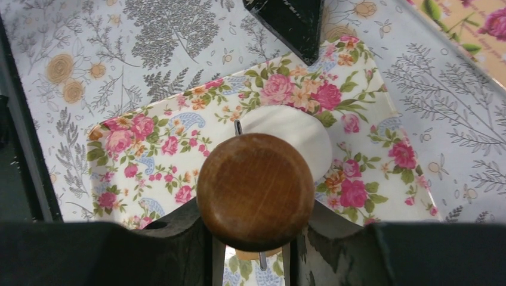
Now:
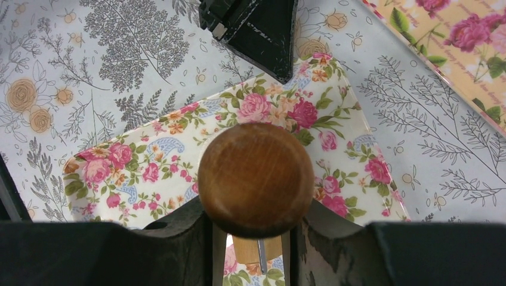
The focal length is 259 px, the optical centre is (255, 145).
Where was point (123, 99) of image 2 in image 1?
[152, 75]
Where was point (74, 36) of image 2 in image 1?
[113, 17]
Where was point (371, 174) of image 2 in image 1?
[395, 160]
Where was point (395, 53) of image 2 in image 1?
[425, 41]
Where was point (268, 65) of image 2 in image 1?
[295, 44]
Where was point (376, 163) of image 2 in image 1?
[401, 147]
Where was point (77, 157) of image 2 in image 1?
[102, 125]
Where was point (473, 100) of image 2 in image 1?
out of view
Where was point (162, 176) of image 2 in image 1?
[180, 150]
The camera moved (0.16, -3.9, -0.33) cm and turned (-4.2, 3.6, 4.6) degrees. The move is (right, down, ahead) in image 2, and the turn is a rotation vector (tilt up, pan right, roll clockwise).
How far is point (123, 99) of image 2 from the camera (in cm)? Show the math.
Match in image 1: (152, 75)
Lens distortion: small
With the camera's turn undone = (152, 75) rotated by (4.2, -3.6, -4.6) degrees = (124, 62)
Disparity in y = 62 - 99 = -37 px
Pixels from centre = 62 - 145 = -83 px
Depth = (focal length * move down - pixels from centre * move ahead) / disparity = (259 * (-3.9) - (-83) * (-0.33)) / (-37) = (-1010.1 - 27.39) / (-37) = -1037.49 / (-37) = 28.0 cm
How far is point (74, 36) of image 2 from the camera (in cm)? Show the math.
Match in image 1: (113, 17)
Lens distortion: small
With the camera's turn undone = (113, 17) rotated by (4.2, -3.6, -4.6) degrees = (73, 0)
Disparity in y = 0 - 36 = -36 px
Pixels from centre = 0 - 145 = -145 px
Depth = (focal length * move down - pixels from centre * move ahead) / disparity = (259 * (-3.9) - (-145) * (-0.33)) / (-36) = (-1010.1 - 47.85) / (-36) = -1057.95 / (-36) = 29.4 cm
